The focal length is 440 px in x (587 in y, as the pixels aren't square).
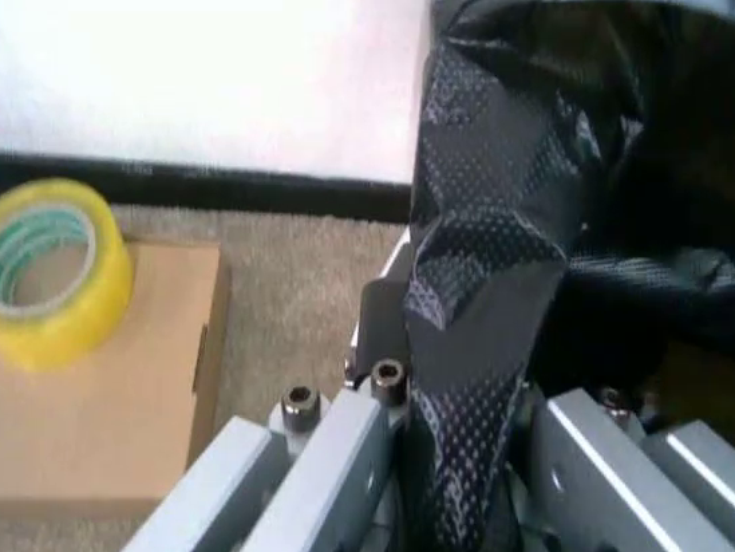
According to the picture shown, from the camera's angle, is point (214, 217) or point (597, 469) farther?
point (214, 217)

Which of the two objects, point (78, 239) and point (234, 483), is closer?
point (234, 483)

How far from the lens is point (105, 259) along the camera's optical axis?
1.248 ft

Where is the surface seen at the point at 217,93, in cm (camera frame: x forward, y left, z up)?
(42.3, 14.4, 13.2)

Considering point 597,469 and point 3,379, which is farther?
point 3,379

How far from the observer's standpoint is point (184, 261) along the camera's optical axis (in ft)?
1.416

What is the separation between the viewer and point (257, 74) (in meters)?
0.411

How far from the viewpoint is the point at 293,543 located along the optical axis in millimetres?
59

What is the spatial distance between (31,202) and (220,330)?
180 millimetres

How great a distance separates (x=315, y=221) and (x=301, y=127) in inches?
4.01

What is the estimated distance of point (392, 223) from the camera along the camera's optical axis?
54.1 cm

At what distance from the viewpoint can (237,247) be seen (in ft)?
1.660

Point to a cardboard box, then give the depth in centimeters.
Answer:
(82,401), 36.6 centimeters

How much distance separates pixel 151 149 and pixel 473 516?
1.579ft

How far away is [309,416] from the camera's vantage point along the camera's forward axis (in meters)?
0.091

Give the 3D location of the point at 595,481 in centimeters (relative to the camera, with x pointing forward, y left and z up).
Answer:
(6.7, -3.6, -2.5)

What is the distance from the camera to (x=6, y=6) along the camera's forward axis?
36.2cm

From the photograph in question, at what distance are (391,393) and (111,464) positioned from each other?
1.121 feet

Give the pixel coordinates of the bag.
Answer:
(497,283)
